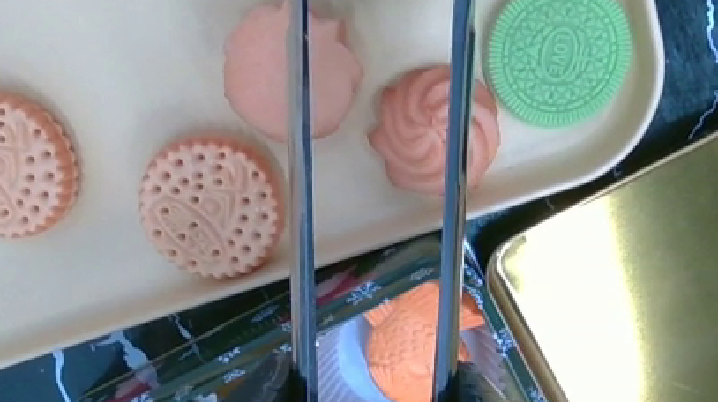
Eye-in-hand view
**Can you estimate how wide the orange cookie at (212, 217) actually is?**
4.7 cm

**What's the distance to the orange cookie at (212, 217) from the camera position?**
22.8 cm

